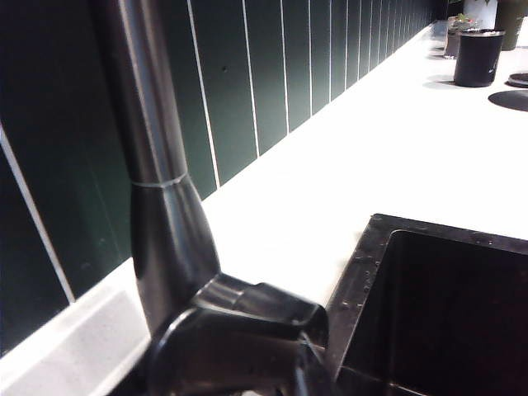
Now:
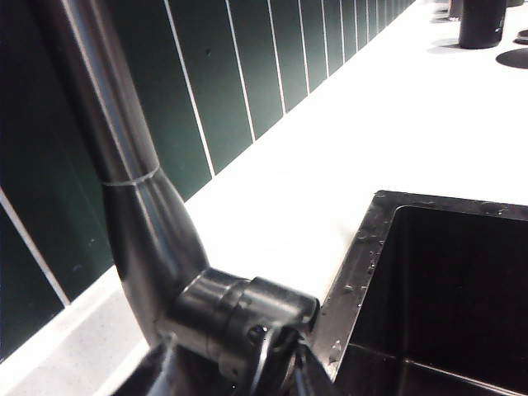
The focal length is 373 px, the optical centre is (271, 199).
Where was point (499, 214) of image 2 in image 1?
[490, 245]
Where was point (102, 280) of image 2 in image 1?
[108, 280]
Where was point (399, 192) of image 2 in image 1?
[395, 217]
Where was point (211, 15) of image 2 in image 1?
[230, 35]
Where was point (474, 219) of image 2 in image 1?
[466, 248]
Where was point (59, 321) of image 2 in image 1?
[64, 317]
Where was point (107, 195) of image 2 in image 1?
[135, 195]
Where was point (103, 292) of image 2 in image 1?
[108, 292]
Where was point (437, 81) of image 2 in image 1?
[432, 114]
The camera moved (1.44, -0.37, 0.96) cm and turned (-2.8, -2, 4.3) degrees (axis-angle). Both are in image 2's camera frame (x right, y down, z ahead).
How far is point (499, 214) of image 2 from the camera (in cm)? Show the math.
Same point in image 1: (490, 245)
Lens distortion: small
Without the rotation = (490, 245) rotated by (2.8, 2, -4.3) degrees = (509, 210)
Parallax in x = 509 - 499 = 10 px
Pixels from centre = 509 - 271 = 238 px
Depth = (focal length · move right - pixels from centre · move ahead) / parallax = (373 · 1.44 - 238 · 0.96) / 10 = (537.12 - 228.48) / 10 = 308.64 / 10 = 30.9 cm
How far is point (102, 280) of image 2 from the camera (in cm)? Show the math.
Same point in image 1: (108, 280)
Lens distortion: small
Without the rotation = (108, 280) rotated by (2.8, 2, -4.3) degrees = (130, 271)
Parallax in x = 130 - 102 = 28 px
Pixels from centre = 130 - 271 = -141 px
Depth = (focal length · move right - pixels from centre · move ahead) / parallax = (373 · 1.44 - (-141) · 0.96) / 28 = (537.12 - (-135.36)) / 28 = 672.48 / 28 = 24.0 cm
